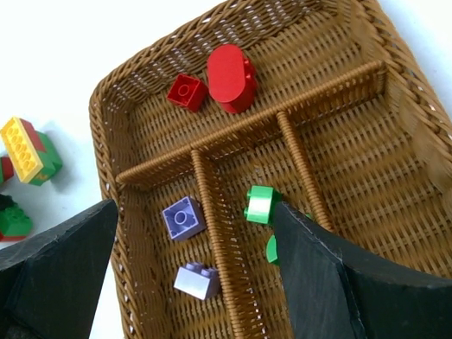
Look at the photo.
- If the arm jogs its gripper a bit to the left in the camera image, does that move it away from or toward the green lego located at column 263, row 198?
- away from
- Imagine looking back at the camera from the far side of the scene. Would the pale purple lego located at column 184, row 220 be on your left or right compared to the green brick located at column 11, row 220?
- left
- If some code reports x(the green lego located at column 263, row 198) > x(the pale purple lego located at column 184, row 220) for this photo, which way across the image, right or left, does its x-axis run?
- right
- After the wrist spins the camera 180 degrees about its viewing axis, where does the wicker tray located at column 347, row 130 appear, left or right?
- left
